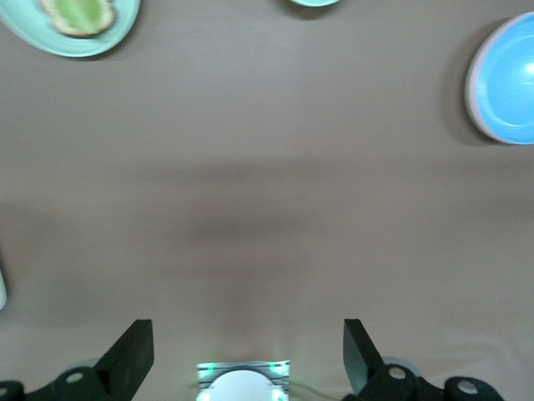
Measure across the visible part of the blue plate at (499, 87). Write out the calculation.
Physical size ≈ 17.5 cm
Edges: (499, 27), (499, 140)
Size in the image = 140 - 27 = 113 px
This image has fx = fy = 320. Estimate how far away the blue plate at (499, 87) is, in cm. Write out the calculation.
Depth = focal length · physical size / size in the image = 320 · 17.5 / 113 = 49.6 cm
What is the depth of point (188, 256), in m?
0.603
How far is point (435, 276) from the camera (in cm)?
65.6
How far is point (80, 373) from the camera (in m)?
0.104
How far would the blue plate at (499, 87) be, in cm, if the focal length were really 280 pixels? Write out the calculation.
Depth = focal length · physical size / size in the image = 280 · 17.5 / 113 = 43.4 cm
